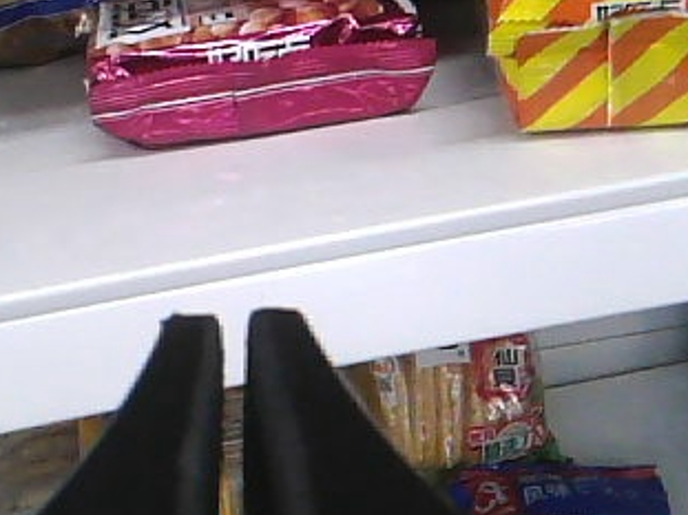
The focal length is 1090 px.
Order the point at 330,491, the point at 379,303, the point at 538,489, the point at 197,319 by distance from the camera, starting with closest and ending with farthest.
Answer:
the point at 330,491, the point at 197,319, the point at 379,303, the point at 538,489

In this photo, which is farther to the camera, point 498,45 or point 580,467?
point 580,467

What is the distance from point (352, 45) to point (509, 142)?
0.06m

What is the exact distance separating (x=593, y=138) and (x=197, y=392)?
273mm

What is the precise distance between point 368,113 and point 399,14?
3.7cm

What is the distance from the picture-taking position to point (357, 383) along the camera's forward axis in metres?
0.65

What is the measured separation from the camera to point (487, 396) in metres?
0.66

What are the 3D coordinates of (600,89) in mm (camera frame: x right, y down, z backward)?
(77, -51, -339)

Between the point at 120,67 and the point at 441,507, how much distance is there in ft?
0.99

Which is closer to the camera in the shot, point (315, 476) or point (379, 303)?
point (315, 476)

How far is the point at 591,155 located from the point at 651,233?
36 mm

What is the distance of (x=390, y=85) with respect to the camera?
1.245 ft

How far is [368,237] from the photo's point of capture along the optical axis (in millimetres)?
308

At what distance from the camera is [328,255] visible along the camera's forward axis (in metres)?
0.31

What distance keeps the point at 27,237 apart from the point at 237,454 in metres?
0.23

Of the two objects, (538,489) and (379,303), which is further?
(538,489)

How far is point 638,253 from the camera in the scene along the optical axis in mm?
314

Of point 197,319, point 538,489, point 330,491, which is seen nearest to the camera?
point 330,491

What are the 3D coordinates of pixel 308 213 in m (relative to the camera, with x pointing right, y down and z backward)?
(-0.010, -0.013, -0.323)

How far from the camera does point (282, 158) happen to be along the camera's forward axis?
1.200 ft

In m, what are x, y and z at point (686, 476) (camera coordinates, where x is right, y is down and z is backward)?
(0.194, 0.123, -0.677)

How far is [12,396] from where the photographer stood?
0.29 metres

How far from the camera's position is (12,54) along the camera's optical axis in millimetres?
501
